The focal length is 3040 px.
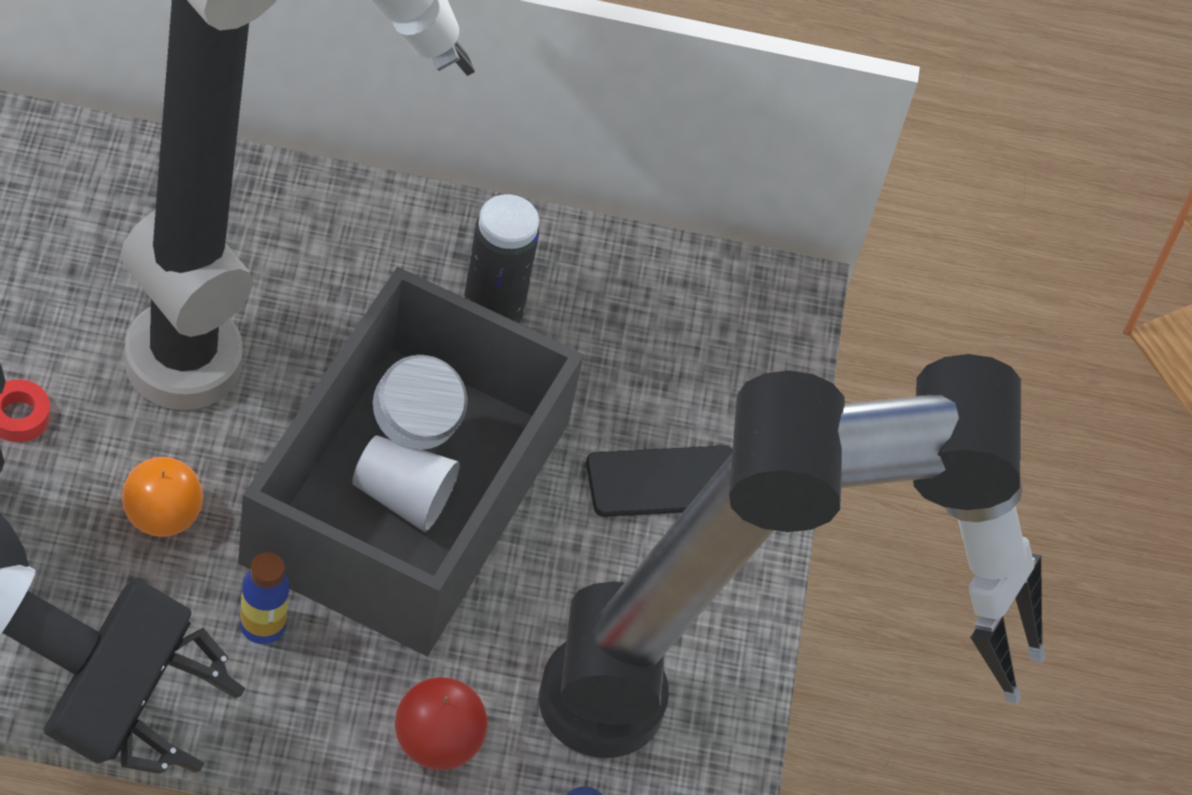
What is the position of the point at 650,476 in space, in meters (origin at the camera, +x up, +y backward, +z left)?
(-0.076, -2.946, -0.053)

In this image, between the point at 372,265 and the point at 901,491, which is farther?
the point at 901,491

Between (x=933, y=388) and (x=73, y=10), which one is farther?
(x=73, y=10)

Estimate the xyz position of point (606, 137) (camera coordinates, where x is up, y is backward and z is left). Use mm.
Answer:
(263, -3074, -11)

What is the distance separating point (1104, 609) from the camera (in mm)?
3831

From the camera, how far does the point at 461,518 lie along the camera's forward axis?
2.896 meters

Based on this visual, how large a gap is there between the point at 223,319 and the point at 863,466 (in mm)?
704

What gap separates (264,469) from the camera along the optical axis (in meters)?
2.759

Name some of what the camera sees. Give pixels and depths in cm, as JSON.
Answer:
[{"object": "phone", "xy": [651, 478], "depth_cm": 294.4}, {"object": "jar", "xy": [503, 255], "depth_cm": 291.7}]

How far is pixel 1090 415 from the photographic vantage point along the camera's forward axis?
3.999m

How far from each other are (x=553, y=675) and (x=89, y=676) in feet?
1.459

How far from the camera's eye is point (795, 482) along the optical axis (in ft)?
7.848

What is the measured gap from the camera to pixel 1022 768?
3686mm

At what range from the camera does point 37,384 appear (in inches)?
114.12

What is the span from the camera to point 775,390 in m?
2.427

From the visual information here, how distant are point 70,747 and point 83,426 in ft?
1.384

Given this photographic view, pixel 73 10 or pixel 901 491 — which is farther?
pixel 901 491

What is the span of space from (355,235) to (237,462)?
0.300 m
